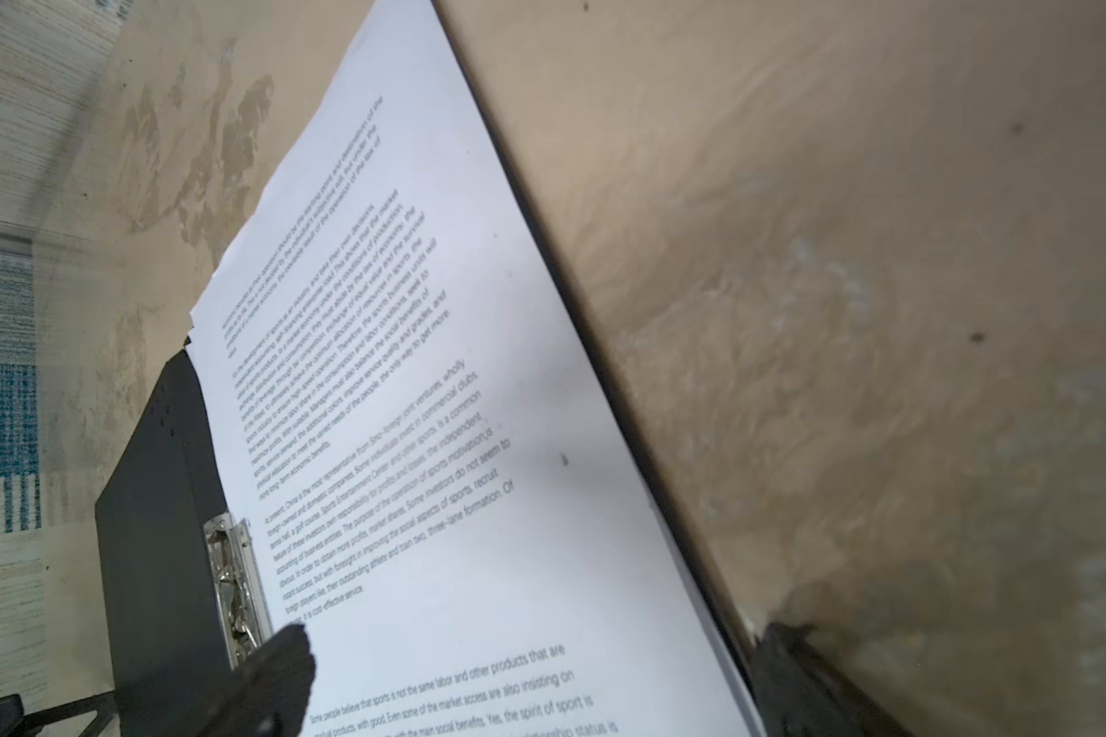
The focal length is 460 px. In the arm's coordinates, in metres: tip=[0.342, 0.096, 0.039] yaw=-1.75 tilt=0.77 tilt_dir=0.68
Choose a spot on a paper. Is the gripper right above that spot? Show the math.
Paper: at (435, 485)
Where the gripper would land: (606, 601)
Gap right in the picture ~ -0.064 m
Gap up in the picture ~ 0.023 m
Picture right, in the arm's axes = (cos(yaw), sin(yaw)) = (cos(-1.75), sin(-1.75)) = (-0.178, -0.984)
Picture up, in the arm's axes = (-sin(yaw), cos(yaw)) = (0.984, -0.178)
Move = gap right * picture right + gap up * picture up = -0.064 * (-0.178, -0.984) + 0.023 * (0.984, -0.178) = (0.034, 0.059) m
New position = tip + move = (0.342, 0.096) + (0.034, 0.059) = (0.376, 0.155) m
Length of the move = sqrt(0.034**2 + 0.059**2) = 0.068 m
Lined up (within 0.02 m)? 0.068 >= 0.02, so no
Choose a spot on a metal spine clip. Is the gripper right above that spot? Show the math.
Metal spine clip: at (233, 567)
Where the gripper would land: (606, 601)
Gap right in the picture ~ -0.218 m
Gap up in the picture ~ -0.031 m (as if seen from straight overhead; perspective puts the point's pixel above the landing spot)
Picture right, in the arm's axes = (cos(yaw), sin(yaw)) = (cos(-1.75), sin(-1.75)) = (-0.178, -0.984)
Picture up, in the arm's axes = (-sin(yaw), cos(yaw)) = (0.984, -0.178)
Move = gap right * picture right + gap up * picture up = -0.218 * (-0.178, -0.984) + (-0.031) * (0.984, -0.178) = (0.008, 0.220) m
New position = tip + move = (0.342, 0.096) + (0.008, 0.220) = (0.350, 0.316) m
Length of the move = sqrt(0.008**2 + 0.220**2) = 0.220 m
Lined up (within 0.02 m)? 0.220 >= 0.02, so no
